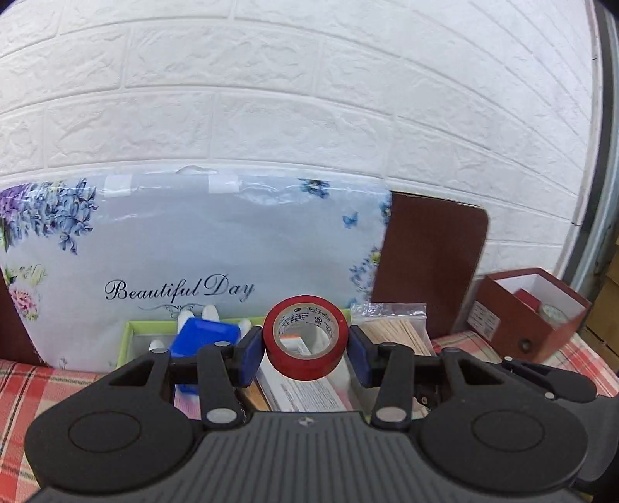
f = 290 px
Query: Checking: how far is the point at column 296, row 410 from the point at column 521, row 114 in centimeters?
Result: Roughly 55.7 centimetres.
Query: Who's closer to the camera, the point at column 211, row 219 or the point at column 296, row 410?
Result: The point at column 296, row 410.
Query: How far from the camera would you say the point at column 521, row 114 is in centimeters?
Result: Roughly 34.3 centimetres.
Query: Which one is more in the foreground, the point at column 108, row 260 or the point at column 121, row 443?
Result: The point at column 121, row 443.
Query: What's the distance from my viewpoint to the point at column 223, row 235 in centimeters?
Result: Roughly 27.9 centimetres.
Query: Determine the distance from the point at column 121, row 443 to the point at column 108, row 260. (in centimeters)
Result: Roughly 26.7 centimetres.
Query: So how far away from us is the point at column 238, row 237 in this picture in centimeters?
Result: Roughly 28.5 centimetres.
